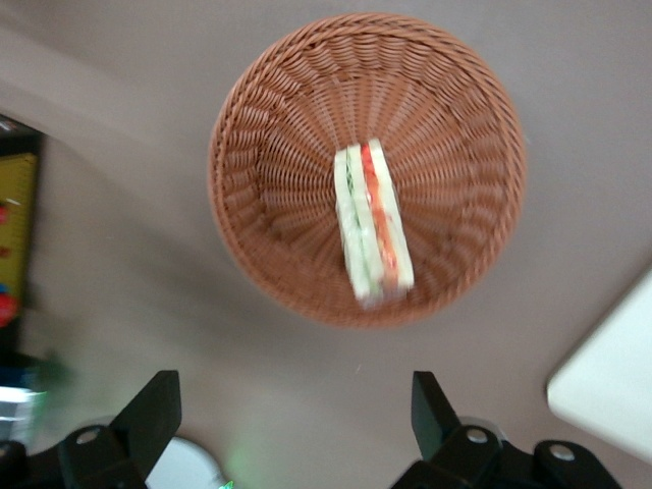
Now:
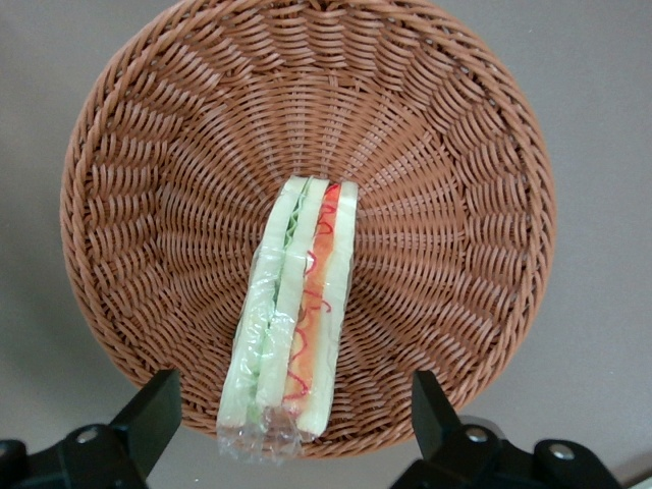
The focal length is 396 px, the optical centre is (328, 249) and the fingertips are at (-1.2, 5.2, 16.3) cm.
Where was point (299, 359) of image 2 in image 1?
[385, 250]
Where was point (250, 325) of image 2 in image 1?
[351, 243]
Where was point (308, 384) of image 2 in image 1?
[395, 260]
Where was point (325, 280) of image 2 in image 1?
[382, 204]
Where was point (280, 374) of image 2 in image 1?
[378, 261]
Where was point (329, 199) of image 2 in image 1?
[365, 155]
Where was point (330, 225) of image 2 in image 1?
[372, 171]
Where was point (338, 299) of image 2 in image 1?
[394, 211]
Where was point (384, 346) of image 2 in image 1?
[441, 233]
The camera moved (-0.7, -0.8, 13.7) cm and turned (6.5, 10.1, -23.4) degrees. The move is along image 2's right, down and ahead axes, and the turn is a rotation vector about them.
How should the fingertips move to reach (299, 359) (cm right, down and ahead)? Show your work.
Same point in image 1: (385, 250)
Lens distortion: small
Without the rotation = (385, 250) rotated by (-6.5, -10.1, 23.4) degrees = (303, 302)
Parallax in y = 302 - 359 = -57 px
Pixels from centre = 302 - 249 = 53 px
Depth = (focal length * move down - pixels from centre * move ahead) / parallax = (396 * (-0.8) - 53 * 13.7) / (-57) = (-316.8 - 726.1) / (-57) = -1042.9 / (-57) = 18.3 cm
Right of the camera = (x - centre x) * depth / focal length = (299 - 328) * 18.3 / 396 = -1.3 cm
Down from the camera = (y - centre y) * depth / focal length = (359 - 249) * 18.3 / 396 = 5.1 cm
Offset = (right, down, depth) - fingertips = (-1.3, 5.1, 18.3) - (-1.2, 5.2, 16.3) = (-0.1, -0.1, 2.0) cm
Between the fingers? no
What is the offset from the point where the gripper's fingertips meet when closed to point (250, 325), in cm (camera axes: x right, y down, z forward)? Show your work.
Same point in image 1: (351, 243)
Lens distortion: small
Without the rotation = (351, 243) rotated by (-6.5, -10.1, 23.4) degrees = (274, 283)
Parallax in y = 283 - 325 = -42 px
Pixels from centre = 283 - 249 = 34 px
Depth = (focal length * move down - pixels from centre * move ahead) / parallax = (396 * (-0.8) - 34 * 13.7) / (-42) = (-316.8 - 465.8) / (-42) = -782.6 / (-42) = 18.6 cm
Right of the camera = (x - centre x) * depth / focal length = (250 - 328) * 18.6 / 396 = -3.7 cm
Down from the camera = (y - centre y) * depth / focal length = (325 - 249) * 18.6 / 396 = 3.6 cm
Offset = (right, down, depth) - fingertips = (-3.7, 3.6, 18.6) - (-1.2, 5.2, 16.3) = (-2.5, -1.6, 2.3) cm
Between the fingers? no
